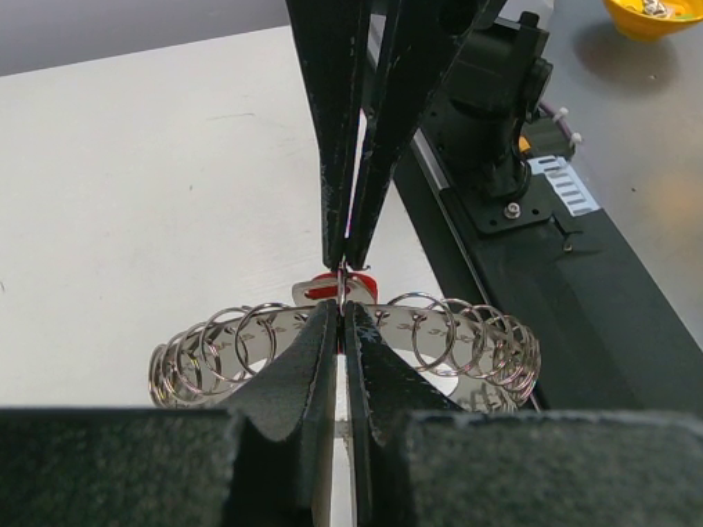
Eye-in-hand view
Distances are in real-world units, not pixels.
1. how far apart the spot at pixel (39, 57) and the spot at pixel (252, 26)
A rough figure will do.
Best guess: 26 cm.
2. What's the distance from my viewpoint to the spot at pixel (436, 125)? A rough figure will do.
About 52 cm.
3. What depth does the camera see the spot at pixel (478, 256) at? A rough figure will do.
45 cm from the camera.
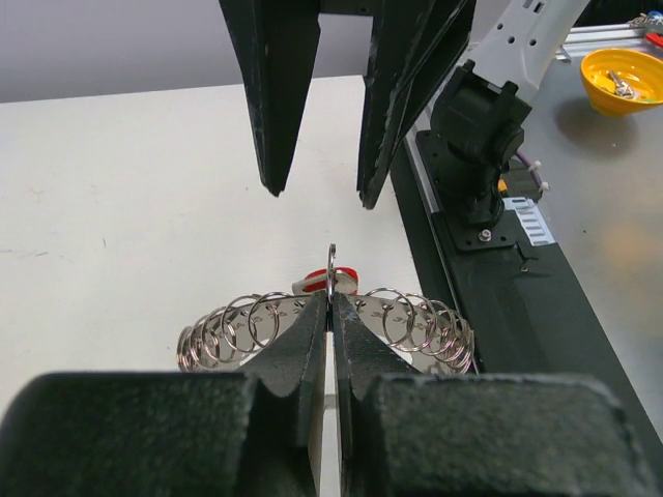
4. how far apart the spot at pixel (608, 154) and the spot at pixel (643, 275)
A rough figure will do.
Best guess: 19 cm.
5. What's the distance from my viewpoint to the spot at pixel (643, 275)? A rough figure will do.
About 43 cm.
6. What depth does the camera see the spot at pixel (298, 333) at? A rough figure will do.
10 cm from the camera.
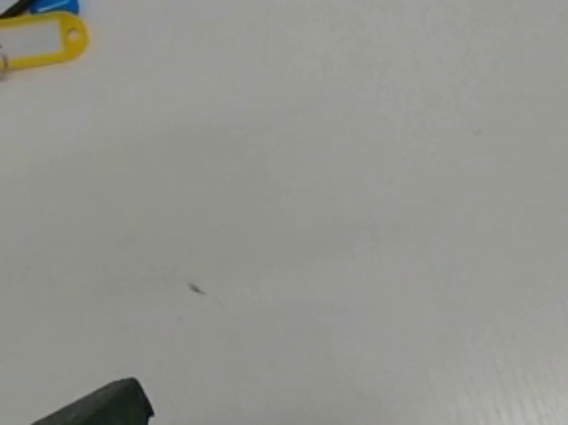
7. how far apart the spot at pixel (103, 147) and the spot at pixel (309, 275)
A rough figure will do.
Best guess: 11 cm.
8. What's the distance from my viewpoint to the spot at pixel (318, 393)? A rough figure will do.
About 29 cm.
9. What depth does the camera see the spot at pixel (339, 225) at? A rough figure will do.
31 cm from the camera.
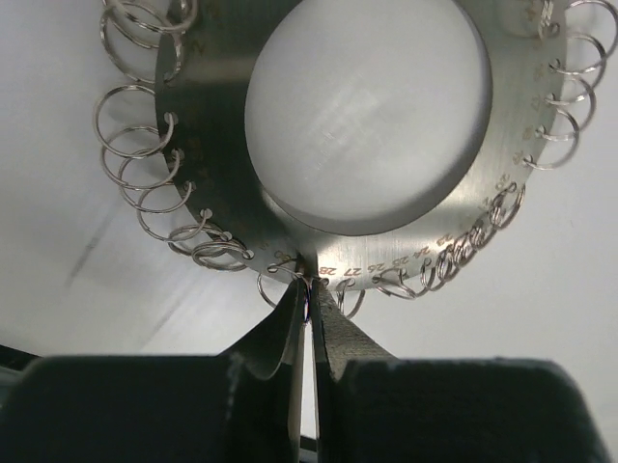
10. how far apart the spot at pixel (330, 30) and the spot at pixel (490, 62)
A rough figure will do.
Best guess: 6 cm.
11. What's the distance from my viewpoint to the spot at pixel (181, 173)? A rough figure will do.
About 12 cm.
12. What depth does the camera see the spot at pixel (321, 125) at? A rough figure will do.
13 cm from the camera.
